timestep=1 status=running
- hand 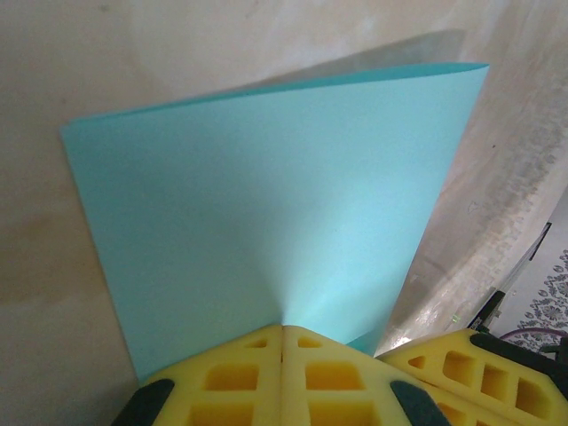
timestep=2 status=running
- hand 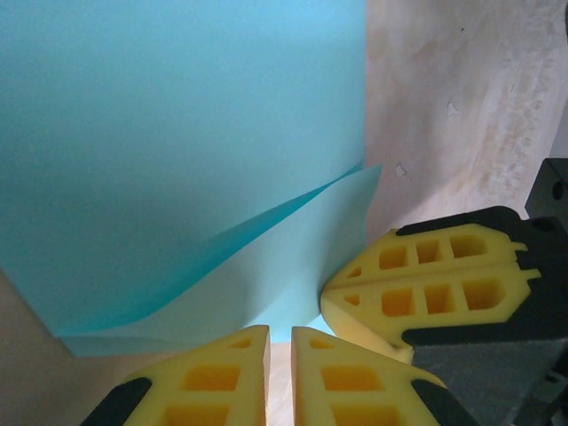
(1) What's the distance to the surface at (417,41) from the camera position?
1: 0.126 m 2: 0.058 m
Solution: 1
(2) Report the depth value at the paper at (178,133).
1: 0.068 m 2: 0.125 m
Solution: 1
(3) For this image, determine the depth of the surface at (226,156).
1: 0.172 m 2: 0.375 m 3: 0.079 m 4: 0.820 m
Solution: 3
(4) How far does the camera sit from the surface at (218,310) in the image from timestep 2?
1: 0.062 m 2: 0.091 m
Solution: 2
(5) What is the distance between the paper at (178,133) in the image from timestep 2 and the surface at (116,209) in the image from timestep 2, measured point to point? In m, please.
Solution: 0.019 m
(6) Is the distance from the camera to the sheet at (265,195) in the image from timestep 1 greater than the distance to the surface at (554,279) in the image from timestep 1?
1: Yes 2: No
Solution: 2
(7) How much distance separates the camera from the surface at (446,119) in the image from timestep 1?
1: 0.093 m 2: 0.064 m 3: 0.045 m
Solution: 1
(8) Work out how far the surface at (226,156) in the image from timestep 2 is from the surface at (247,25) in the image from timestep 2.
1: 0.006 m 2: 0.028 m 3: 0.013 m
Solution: 2
